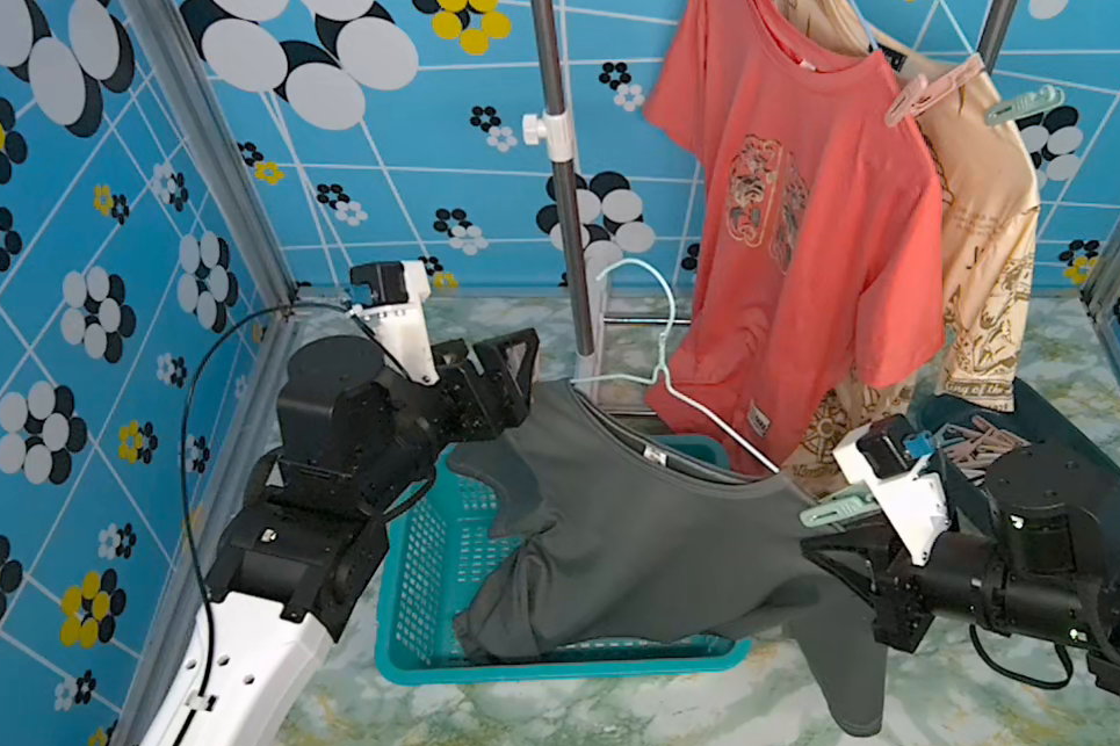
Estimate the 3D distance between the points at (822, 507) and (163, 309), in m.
0.791
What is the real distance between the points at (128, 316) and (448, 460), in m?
0.371
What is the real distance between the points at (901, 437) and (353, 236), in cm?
89.2
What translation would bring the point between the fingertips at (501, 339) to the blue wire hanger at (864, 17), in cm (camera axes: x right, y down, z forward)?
31.7, -29.3, 6.4
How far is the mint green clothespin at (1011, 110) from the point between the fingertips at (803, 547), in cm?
35.5
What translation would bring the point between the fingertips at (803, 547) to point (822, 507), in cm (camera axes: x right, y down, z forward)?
0.7, -3.5, -3.0
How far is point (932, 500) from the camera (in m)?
0.554
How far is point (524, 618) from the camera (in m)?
0.849
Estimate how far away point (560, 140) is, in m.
0.834
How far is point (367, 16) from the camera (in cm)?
95.5
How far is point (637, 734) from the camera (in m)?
0.849
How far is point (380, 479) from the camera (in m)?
0.557
